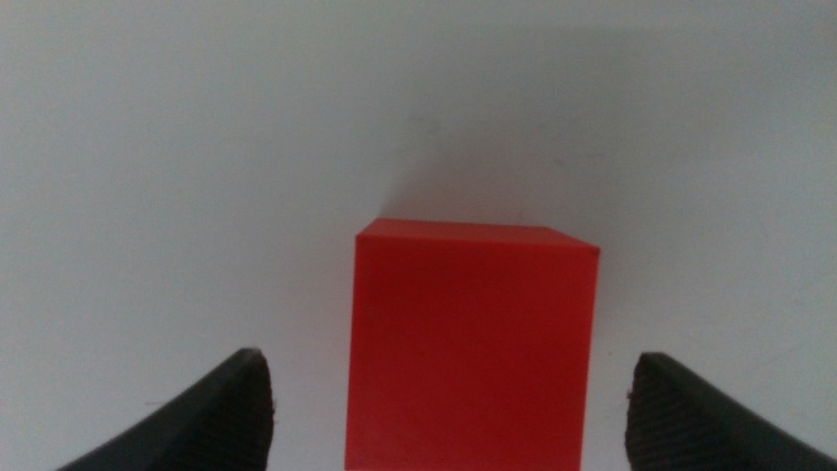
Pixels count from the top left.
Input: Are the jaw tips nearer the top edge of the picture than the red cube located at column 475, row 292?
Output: no
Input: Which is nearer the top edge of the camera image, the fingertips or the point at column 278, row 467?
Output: the fingertips
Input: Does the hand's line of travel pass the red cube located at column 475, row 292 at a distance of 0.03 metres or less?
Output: yes
